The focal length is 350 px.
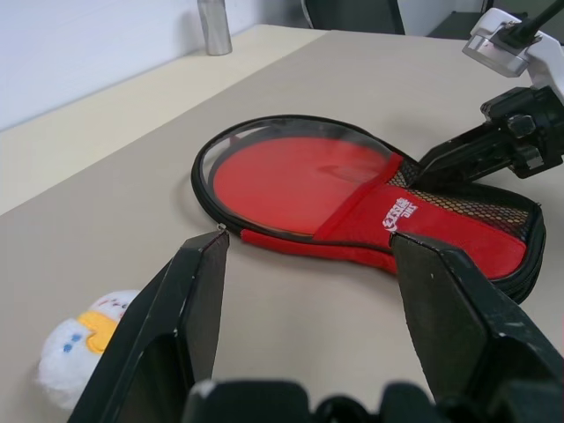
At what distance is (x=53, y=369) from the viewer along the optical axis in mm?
151

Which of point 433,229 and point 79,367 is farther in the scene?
point 433,229

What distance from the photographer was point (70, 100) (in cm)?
58.9

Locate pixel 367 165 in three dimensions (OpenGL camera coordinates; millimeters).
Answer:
(75, 44, -303)

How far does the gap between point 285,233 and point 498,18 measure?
0.199 m

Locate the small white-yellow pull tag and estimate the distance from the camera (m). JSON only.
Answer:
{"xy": [80, 348], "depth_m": 0.157}

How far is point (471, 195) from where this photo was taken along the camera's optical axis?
10.04 inches

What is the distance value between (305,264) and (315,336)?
2.20 inches

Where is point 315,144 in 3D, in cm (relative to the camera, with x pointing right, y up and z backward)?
(3.3, 6.8, -33.3)

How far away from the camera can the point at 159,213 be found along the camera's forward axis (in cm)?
29.1

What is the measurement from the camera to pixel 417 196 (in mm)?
255

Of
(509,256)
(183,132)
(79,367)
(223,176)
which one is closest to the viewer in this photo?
(79,367)

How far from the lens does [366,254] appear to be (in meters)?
0.228

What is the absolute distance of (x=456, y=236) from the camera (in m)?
0.224

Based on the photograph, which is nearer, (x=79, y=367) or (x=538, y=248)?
(x=79, y=367)

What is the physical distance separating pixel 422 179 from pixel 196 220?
181 mm

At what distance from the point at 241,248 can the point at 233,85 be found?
358 mm

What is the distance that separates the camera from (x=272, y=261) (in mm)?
243
